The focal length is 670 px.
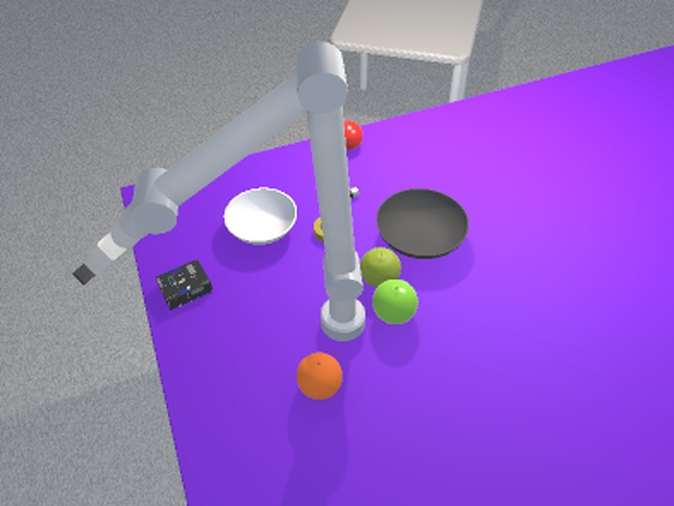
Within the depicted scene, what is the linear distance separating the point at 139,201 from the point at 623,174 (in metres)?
1.062

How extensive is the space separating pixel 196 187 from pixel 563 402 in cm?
68.7

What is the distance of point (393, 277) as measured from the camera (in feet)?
4.029

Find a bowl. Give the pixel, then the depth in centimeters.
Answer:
(261, 215), 138.2 centimeters

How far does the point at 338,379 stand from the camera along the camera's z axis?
3.575 ft

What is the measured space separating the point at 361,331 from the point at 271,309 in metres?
0.171

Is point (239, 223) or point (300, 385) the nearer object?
point (300, 385)

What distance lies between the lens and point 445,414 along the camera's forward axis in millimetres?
1106

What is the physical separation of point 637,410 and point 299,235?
66.2cm

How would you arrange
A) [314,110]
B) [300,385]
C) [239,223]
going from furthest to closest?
[239,223], [300,385], [314,110]

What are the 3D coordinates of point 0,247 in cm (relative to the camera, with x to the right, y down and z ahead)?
(-110.8, -1.5, 214.1)

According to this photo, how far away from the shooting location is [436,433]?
1.086 metres

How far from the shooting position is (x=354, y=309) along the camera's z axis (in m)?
1.163

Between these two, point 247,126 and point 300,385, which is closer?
point 247,126

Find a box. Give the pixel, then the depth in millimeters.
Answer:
(184, 283), 1238 millimeters

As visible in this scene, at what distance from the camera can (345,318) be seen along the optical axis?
1.164 m

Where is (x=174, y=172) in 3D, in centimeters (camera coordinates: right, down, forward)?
(-20.8, -10.3, 84.0)

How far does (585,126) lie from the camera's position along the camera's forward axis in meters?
1.559

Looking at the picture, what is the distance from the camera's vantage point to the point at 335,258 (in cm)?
103.9
